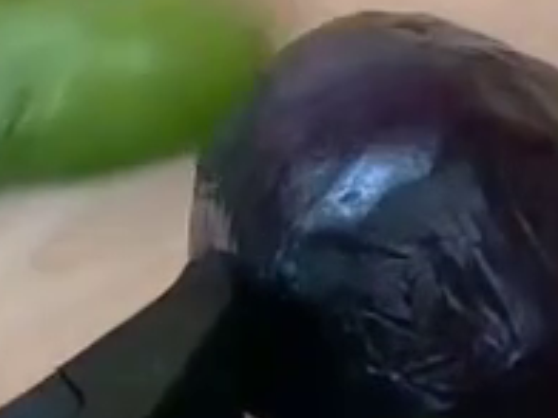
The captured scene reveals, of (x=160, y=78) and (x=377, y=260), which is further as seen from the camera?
(x=160, y=78)

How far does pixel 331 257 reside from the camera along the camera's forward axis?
0.295ft

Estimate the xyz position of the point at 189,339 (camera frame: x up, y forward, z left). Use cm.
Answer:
(-1.1, 8.3, 0.8)

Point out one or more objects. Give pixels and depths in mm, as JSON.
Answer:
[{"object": "eggplant", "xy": [431, 291], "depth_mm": 86}]

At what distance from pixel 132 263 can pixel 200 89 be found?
2.24 inches

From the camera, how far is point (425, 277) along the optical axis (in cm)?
8.6

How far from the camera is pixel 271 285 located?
0.094 meters

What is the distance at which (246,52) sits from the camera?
5.84 inches

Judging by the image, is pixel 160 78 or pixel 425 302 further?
pixel 160 78

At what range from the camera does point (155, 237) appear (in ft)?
0.614

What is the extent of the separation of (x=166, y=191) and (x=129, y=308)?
0.095 feet

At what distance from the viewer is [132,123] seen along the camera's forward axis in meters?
0.147

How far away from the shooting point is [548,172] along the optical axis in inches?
3.45

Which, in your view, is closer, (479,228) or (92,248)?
(479,228)

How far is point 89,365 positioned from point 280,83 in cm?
3.8

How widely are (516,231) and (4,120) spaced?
0.291 feet

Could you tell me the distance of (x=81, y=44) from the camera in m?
0.138

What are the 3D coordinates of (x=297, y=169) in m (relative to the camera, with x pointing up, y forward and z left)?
(0.004, 0.093, -0.002)
